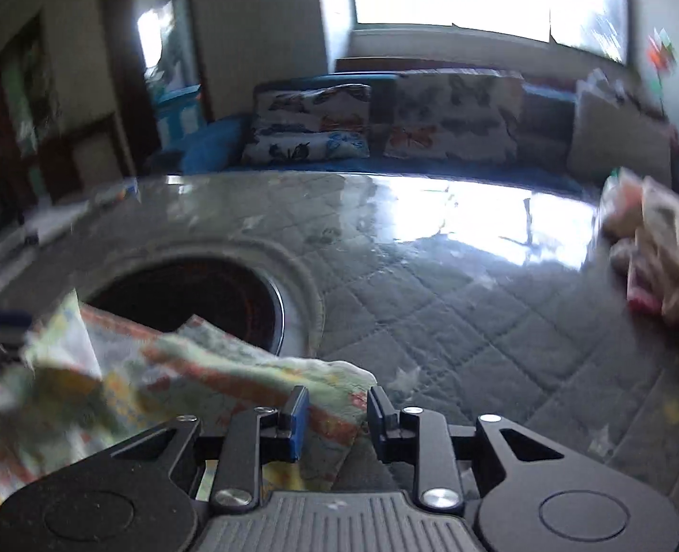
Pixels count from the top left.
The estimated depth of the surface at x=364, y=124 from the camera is 1622 mm.
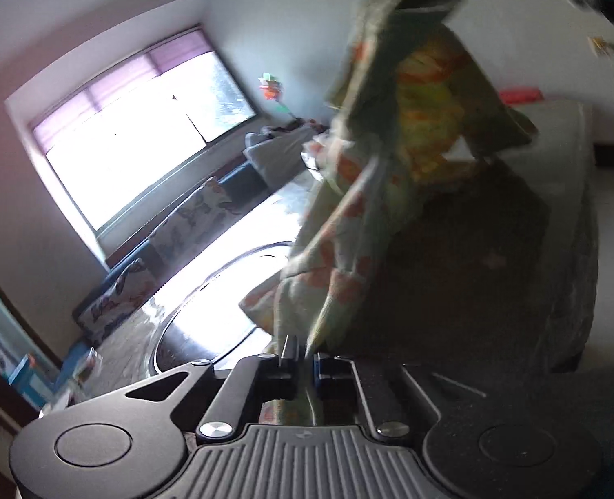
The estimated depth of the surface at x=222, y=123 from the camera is 2897 mm.
